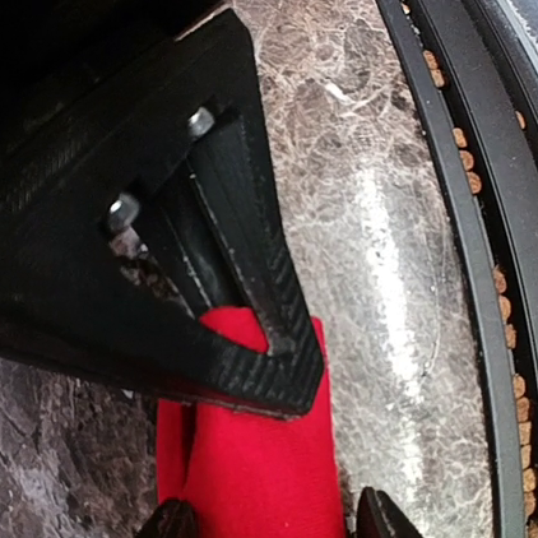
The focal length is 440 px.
Input: Please tell me the depth of the red fabric at 258,478 as seen from the camera. Use inches. No need to be exact. Don't use digits.
Output: Three inches.
